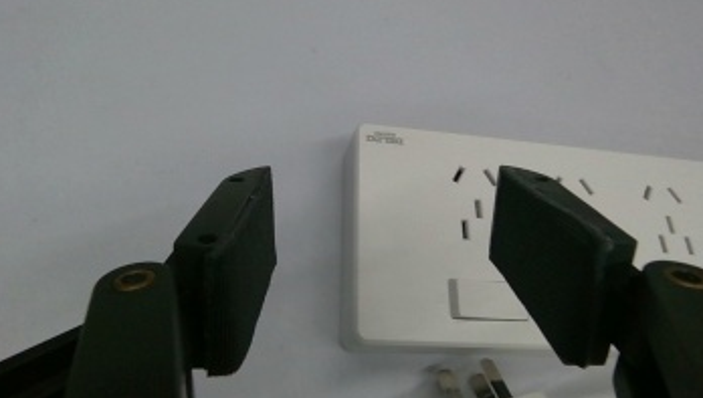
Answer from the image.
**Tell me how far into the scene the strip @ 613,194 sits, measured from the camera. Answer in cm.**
Around 18.6 cm

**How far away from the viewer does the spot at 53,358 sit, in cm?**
Around 6.5 cm

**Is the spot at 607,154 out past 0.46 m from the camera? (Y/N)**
N

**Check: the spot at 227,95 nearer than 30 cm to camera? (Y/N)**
Y

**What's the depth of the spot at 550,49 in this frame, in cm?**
Around 25.0 cm

